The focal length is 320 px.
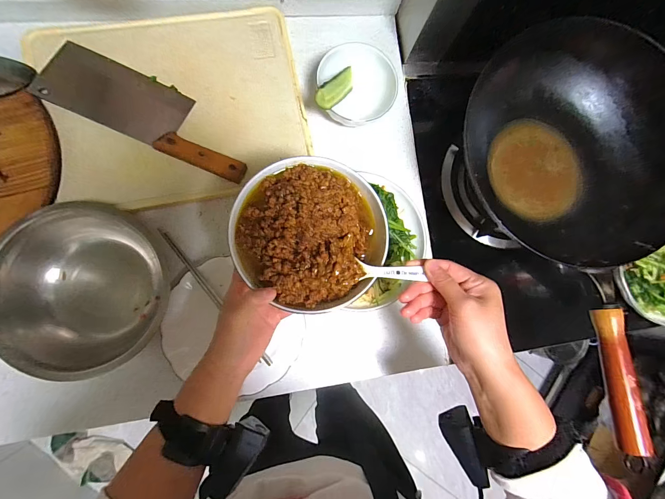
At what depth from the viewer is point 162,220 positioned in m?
0.458

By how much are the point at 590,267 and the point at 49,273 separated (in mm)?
698

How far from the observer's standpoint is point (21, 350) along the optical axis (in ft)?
1.229

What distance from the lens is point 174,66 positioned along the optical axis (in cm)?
47.6

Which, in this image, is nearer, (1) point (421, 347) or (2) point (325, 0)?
(1) point (421, 347)

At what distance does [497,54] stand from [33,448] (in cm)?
162.3

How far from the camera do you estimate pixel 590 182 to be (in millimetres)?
479

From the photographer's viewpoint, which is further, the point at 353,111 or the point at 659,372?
the point at 659,372

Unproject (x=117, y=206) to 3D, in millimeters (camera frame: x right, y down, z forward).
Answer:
(-297, -60, 444)

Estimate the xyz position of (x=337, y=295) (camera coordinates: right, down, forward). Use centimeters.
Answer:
(0.6, 4.9, 34.6)

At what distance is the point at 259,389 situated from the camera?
17.63 inches

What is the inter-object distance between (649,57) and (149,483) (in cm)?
76.0

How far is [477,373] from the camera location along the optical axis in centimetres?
28.0

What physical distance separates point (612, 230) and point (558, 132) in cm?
16.6

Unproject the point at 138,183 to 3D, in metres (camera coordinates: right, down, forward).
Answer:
(-0.277, -0.094, 0.459)

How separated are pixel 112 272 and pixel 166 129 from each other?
0.216 meters

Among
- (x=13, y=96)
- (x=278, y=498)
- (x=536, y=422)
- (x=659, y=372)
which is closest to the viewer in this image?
(x=536, y=422)

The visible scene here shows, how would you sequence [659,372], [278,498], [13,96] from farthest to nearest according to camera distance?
[659,372] → [13,96] → [278,498]

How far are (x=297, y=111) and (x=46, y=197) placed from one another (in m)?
0.362

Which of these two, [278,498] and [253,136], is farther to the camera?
[253,136]

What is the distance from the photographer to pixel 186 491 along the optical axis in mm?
298

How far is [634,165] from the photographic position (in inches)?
18.06

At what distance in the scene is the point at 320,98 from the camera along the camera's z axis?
430 millimetres
